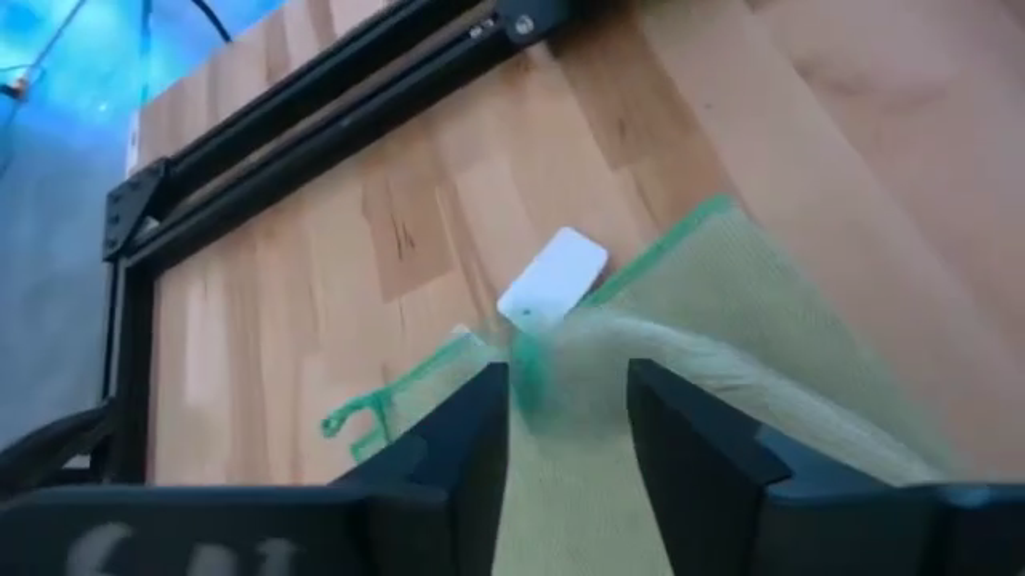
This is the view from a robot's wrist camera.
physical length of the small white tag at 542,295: 1.9 inches
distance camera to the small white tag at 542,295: 9.0 inches
